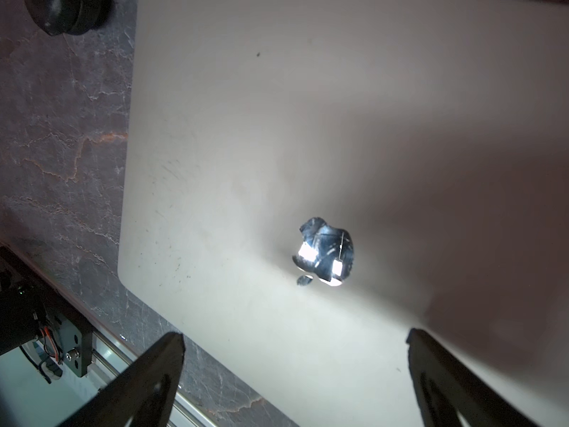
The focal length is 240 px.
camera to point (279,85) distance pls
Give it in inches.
The camera is 4.4 in from point (279,85).
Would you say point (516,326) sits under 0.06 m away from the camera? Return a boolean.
false
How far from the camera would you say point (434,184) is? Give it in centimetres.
Roughly 9.8 cm from the viewpoint.
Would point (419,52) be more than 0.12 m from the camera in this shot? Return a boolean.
false
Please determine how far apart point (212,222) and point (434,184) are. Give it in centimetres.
Best guess: 11.8 cm.
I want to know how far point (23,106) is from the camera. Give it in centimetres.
Estimated at 24.6 cm.
